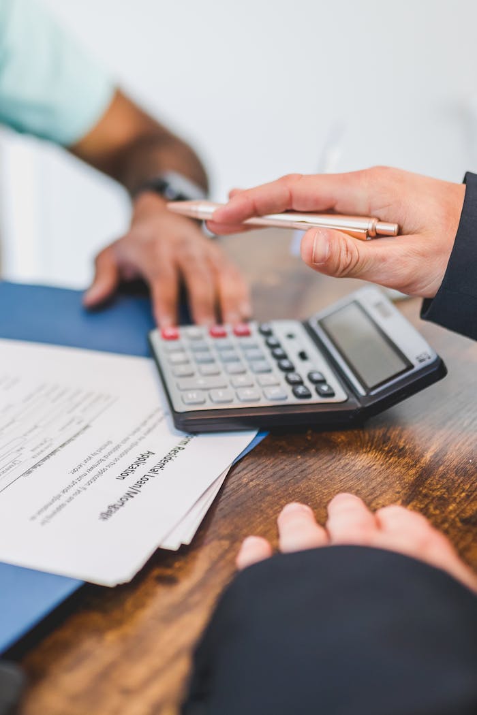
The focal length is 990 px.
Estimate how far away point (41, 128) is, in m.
1.00
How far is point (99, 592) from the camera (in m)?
0.43
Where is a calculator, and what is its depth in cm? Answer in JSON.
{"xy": [295, 368], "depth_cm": 57.2}
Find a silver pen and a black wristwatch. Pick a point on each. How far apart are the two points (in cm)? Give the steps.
Silver pen: at (296, 220), depth: about 58.0 cm
Black wristwatch: at (172, 187), depth: about 84.5 cm
Gap in the image plane: about 11.1 cm
Depth gap = 84.5 - 58.0 = 26.5 cm
Straight-line distance = sqrt(gap in the image plane^2 + depth gap^2) = sqrt(11.1^2 + 26.5^2) = 28.7 cm
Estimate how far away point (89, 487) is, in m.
0.48
